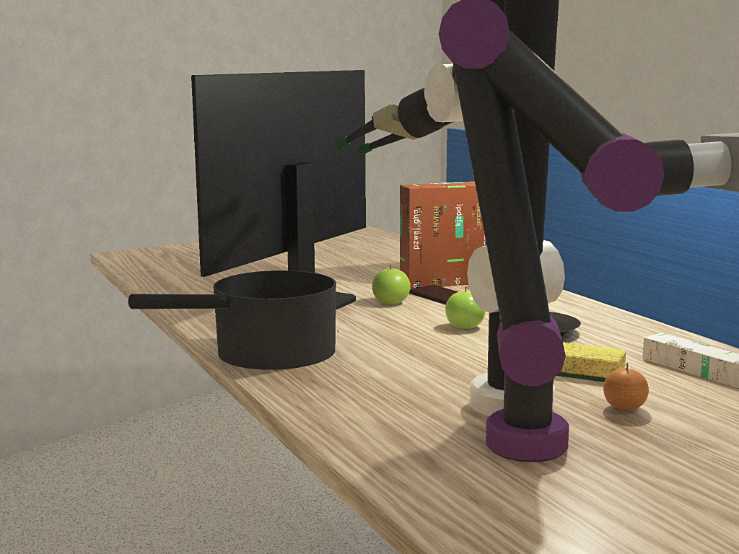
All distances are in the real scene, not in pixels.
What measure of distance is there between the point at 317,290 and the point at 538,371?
1.945ft

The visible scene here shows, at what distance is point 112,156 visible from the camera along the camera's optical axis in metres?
3.65

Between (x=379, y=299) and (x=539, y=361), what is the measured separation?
2.508ft

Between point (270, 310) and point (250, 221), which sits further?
point (250, 221)

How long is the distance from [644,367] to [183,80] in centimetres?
278.2

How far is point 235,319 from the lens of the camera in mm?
1491

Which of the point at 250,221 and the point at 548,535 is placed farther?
the point at 250,221

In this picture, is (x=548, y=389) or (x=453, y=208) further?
(x=453, y=208)

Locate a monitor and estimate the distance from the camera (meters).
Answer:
[277,166], 1.761 meters

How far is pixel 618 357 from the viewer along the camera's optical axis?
143.3 centimetres

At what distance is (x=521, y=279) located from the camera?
1.12m

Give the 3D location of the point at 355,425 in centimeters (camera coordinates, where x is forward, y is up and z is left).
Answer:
(126.6, -19.7, 1.9)

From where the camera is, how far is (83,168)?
356.3cm

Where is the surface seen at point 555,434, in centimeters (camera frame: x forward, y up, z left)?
(114.8, -18.9, -22.3)

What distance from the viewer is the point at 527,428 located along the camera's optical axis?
1159 millimetres

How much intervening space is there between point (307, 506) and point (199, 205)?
1.75 m

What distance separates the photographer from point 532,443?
114.0 cm

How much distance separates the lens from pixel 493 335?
1291mm

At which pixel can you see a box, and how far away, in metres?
(439, 232), 1.992 metres
